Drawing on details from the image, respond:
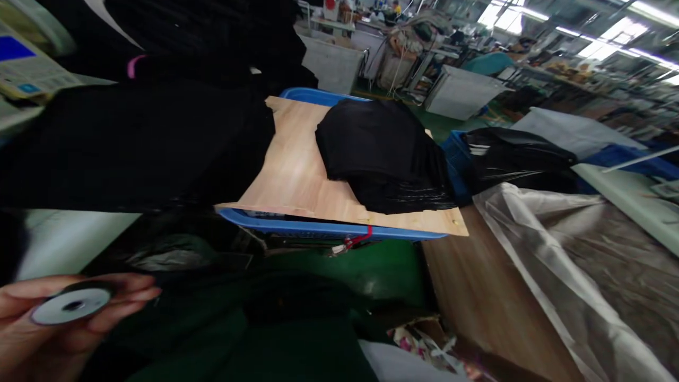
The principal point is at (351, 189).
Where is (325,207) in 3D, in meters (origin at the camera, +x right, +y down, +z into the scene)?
(-0.048, 0.044, 0.309)

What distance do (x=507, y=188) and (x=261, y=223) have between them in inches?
29.35

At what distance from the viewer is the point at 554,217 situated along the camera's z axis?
0.809 m

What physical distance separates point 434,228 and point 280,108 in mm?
580

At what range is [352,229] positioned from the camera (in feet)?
0.989

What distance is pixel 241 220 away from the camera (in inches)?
10.61

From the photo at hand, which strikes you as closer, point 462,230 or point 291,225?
point 291,225

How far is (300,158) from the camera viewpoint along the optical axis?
0.375 metres

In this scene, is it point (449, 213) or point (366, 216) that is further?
point (449, 213)

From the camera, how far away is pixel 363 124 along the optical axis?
39.3 centimetres

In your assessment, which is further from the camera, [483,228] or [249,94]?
[483,228]

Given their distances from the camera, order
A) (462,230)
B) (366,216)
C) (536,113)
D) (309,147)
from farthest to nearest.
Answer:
(536,113), (309,147), (462,230), (366,216)

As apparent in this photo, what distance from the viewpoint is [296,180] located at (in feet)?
1.103

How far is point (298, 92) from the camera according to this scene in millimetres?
588

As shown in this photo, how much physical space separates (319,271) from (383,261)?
36.3 centimetres

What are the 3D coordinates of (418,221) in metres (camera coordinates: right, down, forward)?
(0.137, 0.084, 0.337)

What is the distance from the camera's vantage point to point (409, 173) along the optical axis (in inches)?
12.93

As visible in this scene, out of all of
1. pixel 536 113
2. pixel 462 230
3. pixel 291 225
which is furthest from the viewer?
pixel 536 113

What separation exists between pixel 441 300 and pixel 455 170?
1.064m

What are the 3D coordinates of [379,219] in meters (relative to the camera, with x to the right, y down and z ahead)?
(0.054, 0.073, 0.316)

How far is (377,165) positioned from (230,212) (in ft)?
0.907

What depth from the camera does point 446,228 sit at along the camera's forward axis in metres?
0.338

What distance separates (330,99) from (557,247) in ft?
3.186
